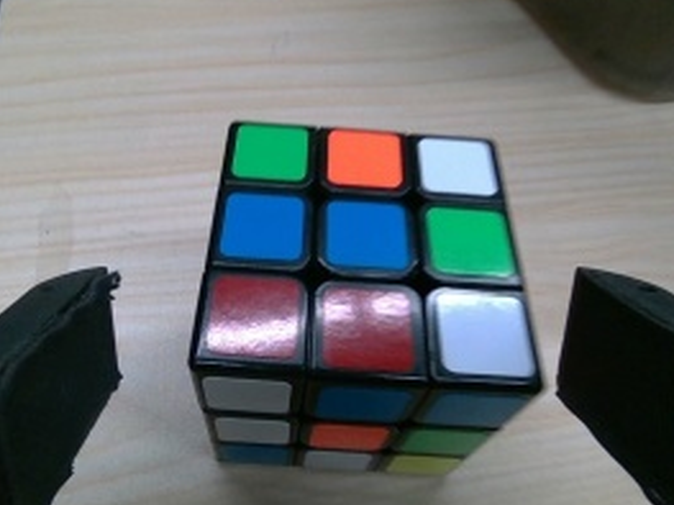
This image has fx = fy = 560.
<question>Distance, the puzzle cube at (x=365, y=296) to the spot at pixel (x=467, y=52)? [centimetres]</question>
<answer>Roughly 17.0cm.</answer>
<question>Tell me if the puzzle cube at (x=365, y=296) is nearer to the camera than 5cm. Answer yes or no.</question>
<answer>No.</answer>
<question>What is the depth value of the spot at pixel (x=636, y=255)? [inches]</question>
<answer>Roughly 7.1in.</answer>
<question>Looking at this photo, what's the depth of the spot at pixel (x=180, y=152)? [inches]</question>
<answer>Roughly 7.3in.</answer>
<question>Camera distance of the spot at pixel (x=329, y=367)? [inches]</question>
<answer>Roughly 3.4in.</answer>
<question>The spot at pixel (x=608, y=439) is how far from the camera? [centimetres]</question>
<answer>Roughly 8.8cm.</answer>
